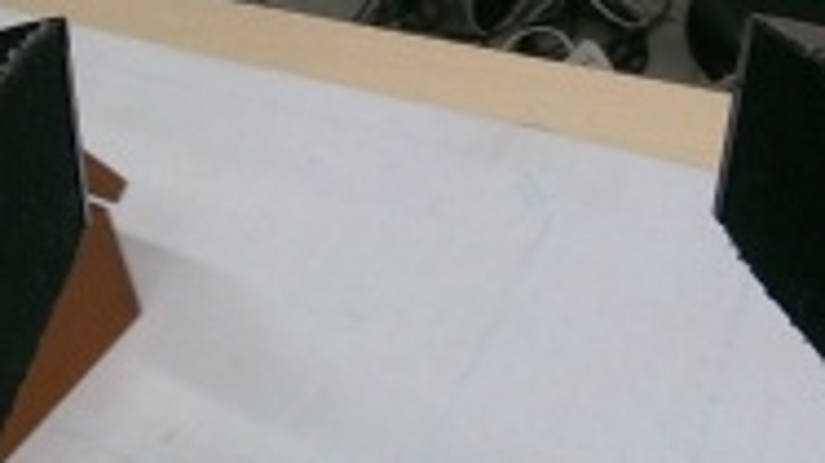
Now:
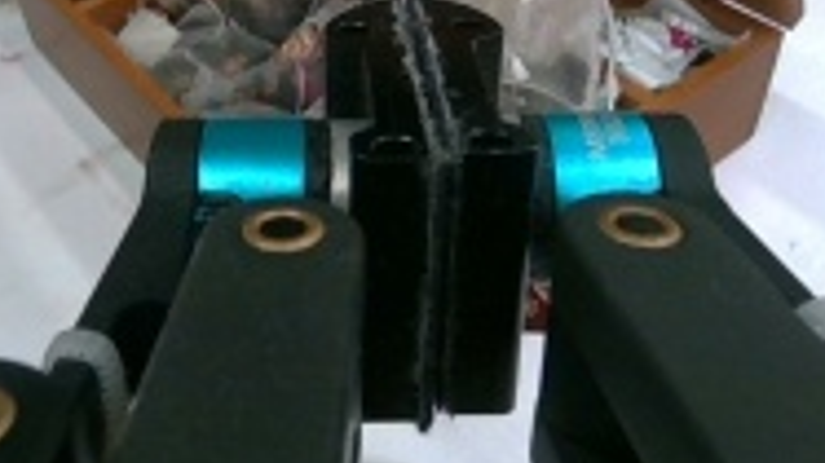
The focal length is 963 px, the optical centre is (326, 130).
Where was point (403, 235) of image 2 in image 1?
moved
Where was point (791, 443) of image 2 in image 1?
on the gripper
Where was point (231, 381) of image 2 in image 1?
on the gripper
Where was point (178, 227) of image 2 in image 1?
on the gripper
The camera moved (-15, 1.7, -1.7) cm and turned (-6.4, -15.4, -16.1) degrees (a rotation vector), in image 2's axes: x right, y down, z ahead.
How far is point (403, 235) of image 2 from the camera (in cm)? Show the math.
Same point in image 1: it moved, so can't triangulate
Estimated depth ≈ 9.0 cm
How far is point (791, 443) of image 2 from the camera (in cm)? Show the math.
Same point in image 1: it moves with the camera, so can't triangulate
Estimated depth ≈ 5.5 cm
